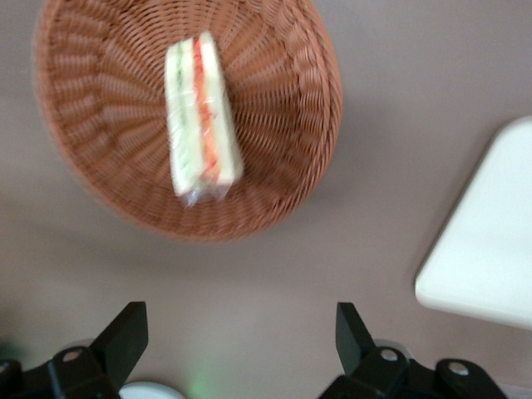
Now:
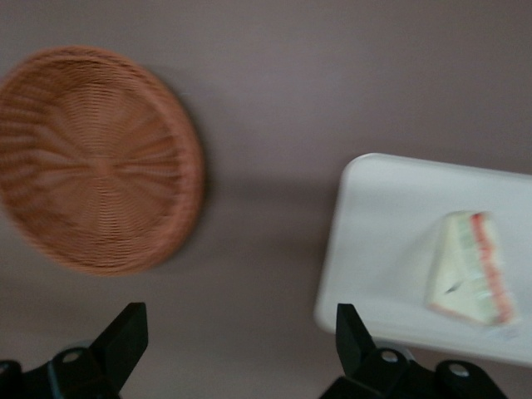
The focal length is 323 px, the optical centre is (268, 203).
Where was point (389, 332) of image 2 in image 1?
[484, 309]
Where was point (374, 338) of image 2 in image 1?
[467, 313]
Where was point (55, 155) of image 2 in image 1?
[127, 84]
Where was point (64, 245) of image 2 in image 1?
[140, 202]
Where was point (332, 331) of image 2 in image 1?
[426, 304]
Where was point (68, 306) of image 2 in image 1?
[133, 264]
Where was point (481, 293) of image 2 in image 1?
out of view
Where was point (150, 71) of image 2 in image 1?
out of view
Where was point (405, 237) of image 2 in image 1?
out of view
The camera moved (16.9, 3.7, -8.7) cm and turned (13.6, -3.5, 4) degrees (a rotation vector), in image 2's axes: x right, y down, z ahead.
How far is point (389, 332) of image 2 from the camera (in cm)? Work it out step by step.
Match in image 1: (484, 309)
Lens distortion: small
With the camera's turn undone = (484, 309) rotated by (-13.6, 3.5, -4) degrees = (552, 391)
Shift in x = 552 - 389 = 163 px
Pixels from centre = 552 - 268 = 284 px
Depth = (focal length * move right - pixels from centre * move ahead) / shift = (323 * 16.9 - 284 * (-8.7)) / 163 = (5458.7 - (-2470.8)) / 163 = 7929.5 / 163 = 48.6 cm
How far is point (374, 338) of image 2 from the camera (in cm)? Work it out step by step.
Match in image 1: (467, 313)
Lens distortion: small
With the camera's turn undone = (467, 313) rotated by (-13.6, 3.5, -4) degrees = (533, 397)
Shift in x = 533 - 374 = 159 px
Pixels from centre = 533 - 268 = 265 px
Depth = (focal length * move right - pixels from centre * move ahead) / shift = (323 * 16.9 - 265 * (-8.7)) / 159 = (5458.7 - (-2305.5)) / 159 = 7764.2 / 159 = 48.8 cm
